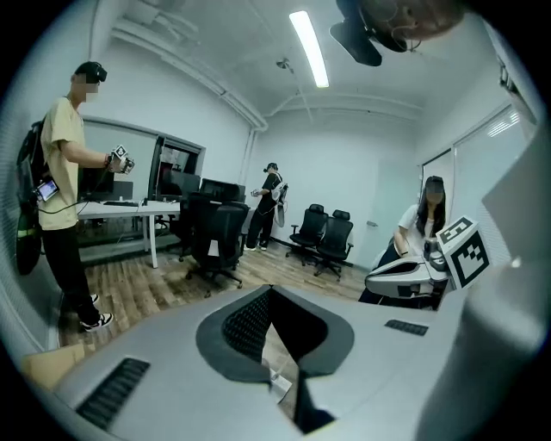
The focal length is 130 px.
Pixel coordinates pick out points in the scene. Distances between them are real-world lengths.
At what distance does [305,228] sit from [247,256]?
1317 millimetres

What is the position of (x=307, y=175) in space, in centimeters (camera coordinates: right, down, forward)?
(74.4, -101.8, 275.5)

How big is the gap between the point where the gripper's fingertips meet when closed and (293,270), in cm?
213.5

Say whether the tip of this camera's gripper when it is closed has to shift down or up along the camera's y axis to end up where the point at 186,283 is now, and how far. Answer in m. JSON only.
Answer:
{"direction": "down", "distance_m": 0.659}

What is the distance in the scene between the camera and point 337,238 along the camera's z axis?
92.32 inches

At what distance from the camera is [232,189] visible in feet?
3.232

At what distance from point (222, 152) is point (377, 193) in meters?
3.267

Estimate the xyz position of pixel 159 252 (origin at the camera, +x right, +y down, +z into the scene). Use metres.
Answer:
(-1.757, 0.491, 1.581)

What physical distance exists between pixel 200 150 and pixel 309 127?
2474 mm

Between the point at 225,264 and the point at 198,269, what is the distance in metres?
0.590

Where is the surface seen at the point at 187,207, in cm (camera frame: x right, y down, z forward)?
(-103.8, -16.4, 137.6)

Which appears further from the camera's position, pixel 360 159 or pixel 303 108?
pixel 303 108

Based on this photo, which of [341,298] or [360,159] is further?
[360,159]

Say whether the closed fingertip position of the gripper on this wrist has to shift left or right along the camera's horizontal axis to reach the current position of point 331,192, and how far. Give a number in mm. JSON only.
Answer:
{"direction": "right", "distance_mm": 1196}

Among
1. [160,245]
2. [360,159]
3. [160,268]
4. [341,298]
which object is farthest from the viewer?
[360,159]

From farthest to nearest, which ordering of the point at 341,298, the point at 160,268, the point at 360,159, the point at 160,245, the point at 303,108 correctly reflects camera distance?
the point at 303,108
the point at 360,159
the point at 160,245
the point at 341,298
the point at 160,268

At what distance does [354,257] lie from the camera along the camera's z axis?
7.921 ft

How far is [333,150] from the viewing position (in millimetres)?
2462

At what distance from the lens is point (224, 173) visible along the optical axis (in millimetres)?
2658

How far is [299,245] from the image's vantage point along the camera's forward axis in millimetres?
2993

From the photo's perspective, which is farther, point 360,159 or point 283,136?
point 283,136

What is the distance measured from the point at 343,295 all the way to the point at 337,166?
7.897 ft

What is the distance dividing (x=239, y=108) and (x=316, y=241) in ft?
10.206

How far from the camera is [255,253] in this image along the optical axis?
2414 millimetres

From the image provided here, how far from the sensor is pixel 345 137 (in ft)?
7.593

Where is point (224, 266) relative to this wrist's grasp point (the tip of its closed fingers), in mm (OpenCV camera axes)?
(-490, 387, 1056)

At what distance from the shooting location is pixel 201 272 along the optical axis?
147.2cm
